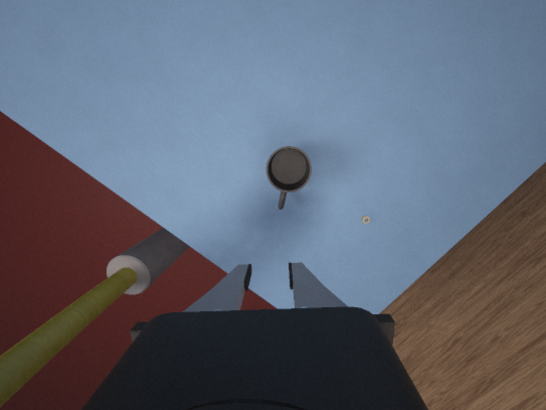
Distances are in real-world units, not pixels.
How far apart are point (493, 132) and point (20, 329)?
267.8 centimetres

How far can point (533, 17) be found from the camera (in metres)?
0.36

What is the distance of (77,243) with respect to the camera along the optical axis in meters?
1.50

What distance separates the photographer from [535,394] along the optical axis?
0.45 m

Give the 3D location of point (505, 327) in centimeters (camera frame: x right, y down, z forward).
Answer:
(59.4, 31.4, 56.0)

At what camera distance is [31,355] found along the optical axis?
0.904 ft

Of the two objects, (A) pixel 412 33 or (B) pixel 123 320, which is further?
(B) pixel 123 320

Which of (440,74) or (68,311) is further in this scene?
(440,74)

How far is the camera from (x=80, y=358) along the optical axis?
1.71m

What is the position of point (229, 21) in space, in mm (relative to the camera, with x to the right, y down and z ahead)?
(-67, -292, 390)

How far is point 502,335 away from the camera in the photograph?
0.56 meters

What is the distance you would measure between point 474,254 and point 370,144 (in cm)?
67.6

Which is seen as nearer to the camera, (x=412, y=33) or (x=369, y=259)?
(x=412, y=33)

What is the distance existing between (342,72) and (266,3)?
0.516 ft

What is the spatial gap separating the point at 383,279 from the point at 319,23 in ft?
1.56

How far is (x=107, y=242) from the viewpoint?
58.36 inches

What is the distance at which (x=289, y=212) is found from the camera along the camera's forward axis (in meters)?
0.45

